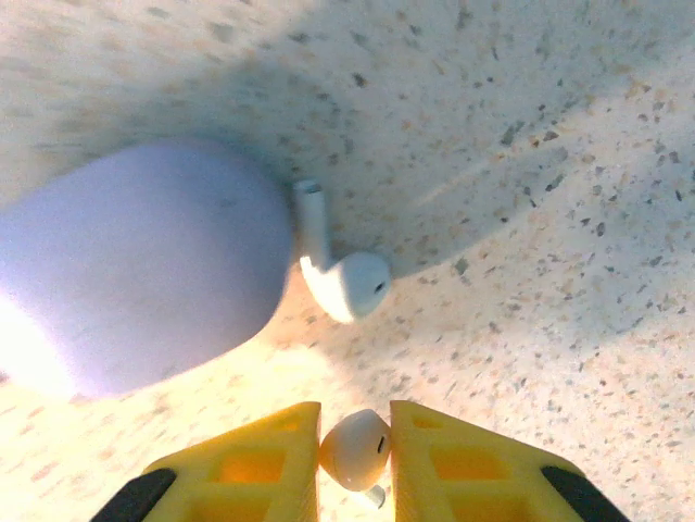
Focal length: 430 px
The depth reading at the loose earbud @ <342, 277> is 9.2 centimeters.
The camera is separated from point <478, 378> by 11.7 centimeters.
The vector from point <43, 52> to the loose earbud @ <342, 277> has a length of 7.2 centimeters.
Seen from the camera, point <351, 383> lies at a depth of 11.5 centimeters.
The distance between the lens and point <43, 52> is 8.0 centimeters.
